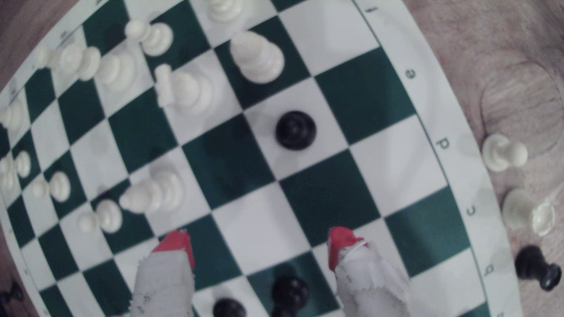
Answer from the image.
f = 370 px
1. What's the z-distance of the point at [116, 112] from the camera?
Roughly 0.18 metres
2. The point at [389, 50] — depth?
Roughly 0.16 metres
3. How far away from the viewer does the point at [224, 28] sit?
Roughly 0.17 metres
